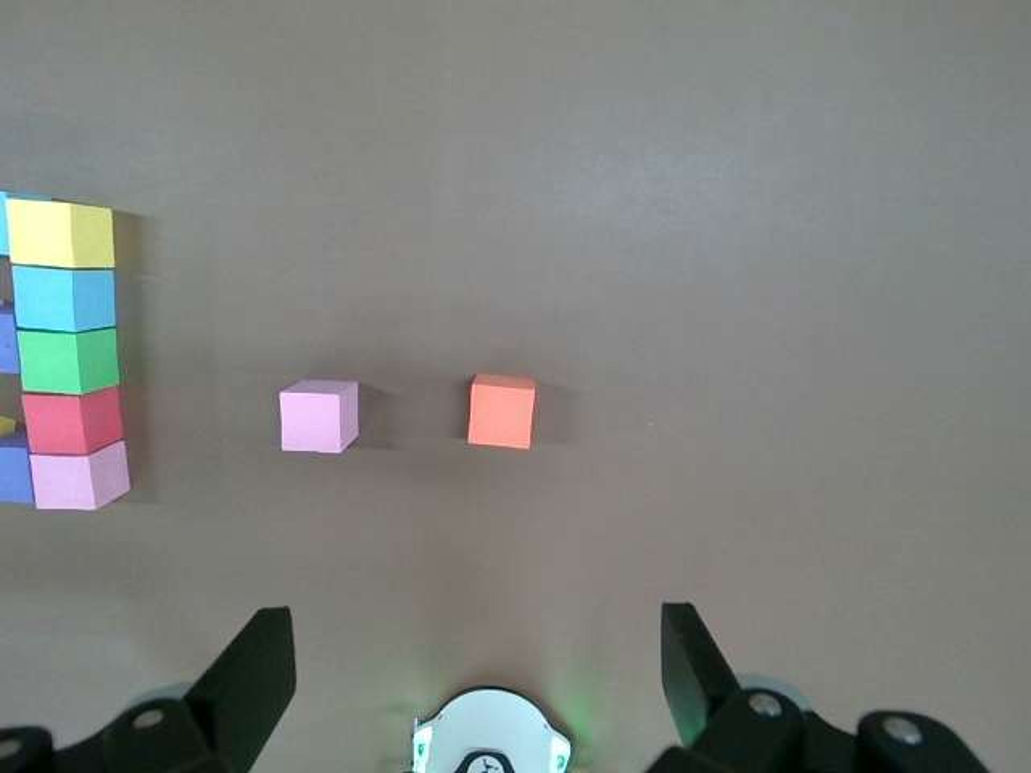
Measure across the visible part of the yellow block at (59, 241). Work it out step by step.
Physical size ≈ 5.9 cm
Edges: (58, 265), (62, 203)
Size in pixels = √((62 - 58)² + (265 - 203)²) = 62 px
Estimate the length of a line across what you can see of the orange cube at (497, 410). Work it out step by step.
Physical size ≈ 5.9 cm
Edges: (471, 408), (532, 414)
Size in pixels = √((532 - 471)² + (414 - 408)²) = 61 px
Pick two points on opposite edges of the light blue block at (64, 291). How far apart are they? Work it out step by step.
Physical size ≈ 5.9 cm
Edges: (64, 269), (64, 330)
Size in pixels = 330 - 269 = 61 px
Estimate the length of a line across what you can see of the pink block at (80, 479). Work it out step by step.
Physical size ≈ 5.9 cm
Edges: (77, 456), (85, 510)
Size in pixels = √((85 - 77)² + (510 - 456)²) = 55 px
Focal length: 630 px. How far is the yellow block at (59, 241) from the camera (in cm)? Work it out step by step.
Depth = focal length × physical size / size in pixels = 630 × 5.9 / 62 = 60.0 cm
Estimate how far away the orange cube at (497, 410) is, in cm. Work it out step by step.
Depth = focal length × physical size / size in pixels = 630 × 5.9 / 61 = 60.9 cm
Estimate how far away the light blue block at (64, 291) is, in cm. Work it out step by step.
Depth = focal length × physical size / size in pixels = 630 × 5.9 / 61 = 60.9 cm
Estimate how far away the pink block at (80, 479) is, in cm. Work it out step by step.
Depth = focal length × physical size / size in pixels = 630 × 5.9 / 55 = 67.6 cm
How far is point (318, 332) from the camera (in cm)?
65.9
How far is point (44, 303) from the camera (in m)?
0.601
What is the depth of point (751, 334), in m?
0.642
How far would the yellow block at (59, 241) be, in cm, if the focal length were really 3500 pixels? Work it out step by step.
Depth = focal length × physical size / size in pixels = 3500 × 5.9 / 62 = 333.1 cm
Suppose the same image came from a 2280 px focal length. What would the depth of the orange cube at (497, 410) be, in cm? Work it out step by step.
Depth = focal length × physical size / size in pixels = 2280 × 5.9 / 61 = 220.5 cm
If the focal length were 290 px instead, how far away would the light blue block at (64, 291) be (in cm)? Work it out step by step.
Depth = focal length × physical size / size in pixels = 290 × 5.9 / 61 = 28.0 cm
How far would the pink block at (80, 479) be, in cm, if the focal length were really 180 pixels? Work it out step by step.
Depth = focal length × physical size / size in pixels = 180 × 5.9 / 55 = 19.3 cm
